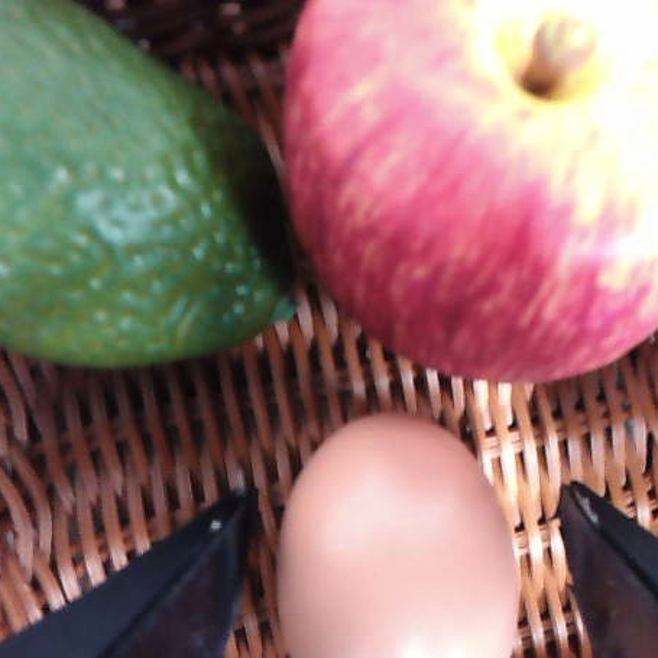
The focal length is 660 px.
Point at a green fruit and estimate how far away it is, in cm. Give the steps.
Location: (112, 235)
Edges: (113, 32), (113, 365)
Span in the image = 365 - 32 = 333 px
Physical span ≈ 4.7 cm
Distance = focal length * physical span / span in the image = 660 * 4.7 / 333 = 9.3 cm
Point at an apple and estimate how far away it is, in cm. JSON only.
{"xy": [522, 180], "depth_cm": 7.0}
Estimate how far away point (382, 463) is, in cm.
10.8
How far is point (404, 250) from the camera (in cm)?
7.6
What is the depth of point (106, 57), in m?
0.088
